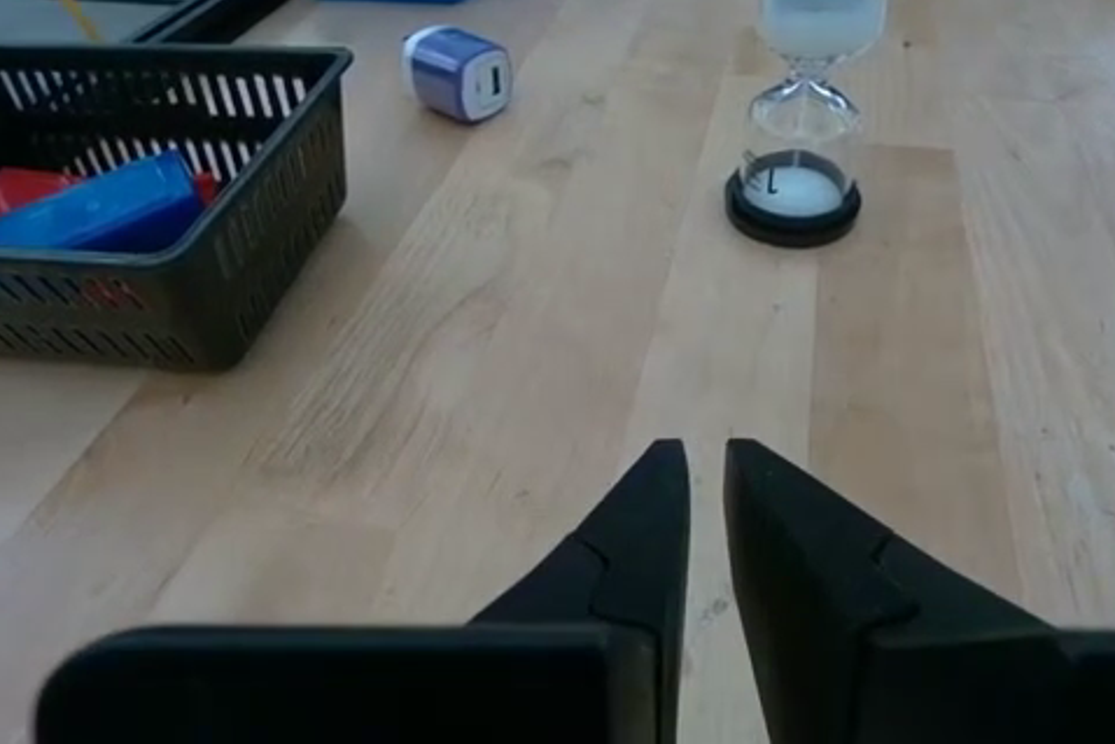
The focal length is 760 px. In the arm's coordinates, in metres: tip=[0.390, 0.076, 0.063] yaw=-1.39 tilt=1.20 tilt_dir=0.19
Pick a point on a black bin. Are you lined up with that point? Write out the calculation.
Black bin: at (87, 197)
Spot straight below the gripper: (691, 669)
Gap right in the image ≈ -0.177 m
Gap up in the image ≈ 0.129 m
Image right, in the arm's axes = (cos(yaw), sin(yaw)) = (cos(-1.39), sin(-1.39)) = (0.180, -0.984)
Image up, in the arm's axes = (-sin(yaw), cos(yaw)) = (0.984, 0.180)
Move = gap right · image right + gap up · image up = -0.177 · (0.180, -0.984) + 0.129 · (0.984, 0.180) = (0.095, 0.197) m
New position = tip + move = (0.390, 0.076) + (0.095, 0.197) = (0.485, 0.273) m
Length of the move = √(0.095² + 0.197²) = 0.219 m
Lined up (within 0.02 m)? 0.219 ≥ 0.02, so no
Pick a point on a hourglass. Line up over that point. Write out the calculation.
Hourglass: at (812, 80)
Spot straight below the gripper: (691, 669)
Gap right in the image ≈ 0.045 m
Gap up in the image ≈ 0.154 m
Image right, in the arm's axes = (cos(yaw), sin(yaw)) = (cos(-1.39), sin(-1.39)) = (0.180, -0.984)
Image up, in the arm's axes = (-sin(yaw), cos(yaw)) = (0.984, 0.180)
Move = gap right · image right + gap up · image up = 0.045 · (0.180, -0.984) + 0.154 · (0.984, 0.180) = (0.160, -0.017) m
New position = tip + move = (0.390, 0.076) + (0.160, -0.017) = (0.550, 0.059) m
Length of the move = √(0.160² + (-0.017)²) = 0.161 m
Lined up to begin with (within 0.02 m)? 0.161 ≥ 0.02, so no
